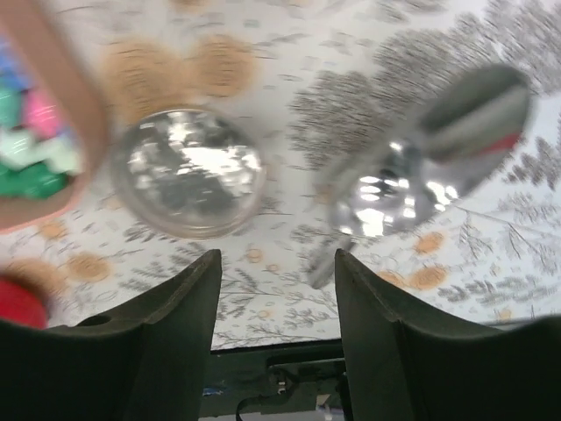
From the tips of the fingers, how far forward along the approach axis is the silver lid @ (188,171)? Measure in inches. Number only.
2.7
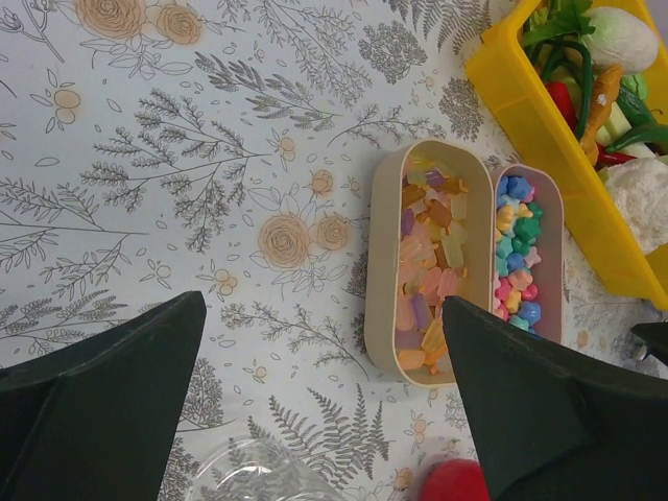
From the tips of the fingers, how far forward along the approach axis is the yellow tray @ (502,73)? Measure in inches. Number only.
11.0
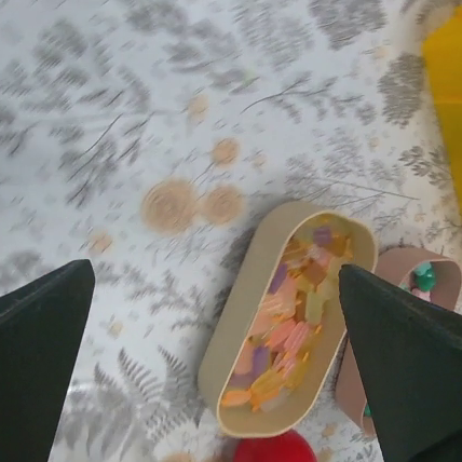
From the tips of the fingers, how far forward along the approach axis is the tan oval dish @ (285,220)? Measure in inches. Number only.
4.5
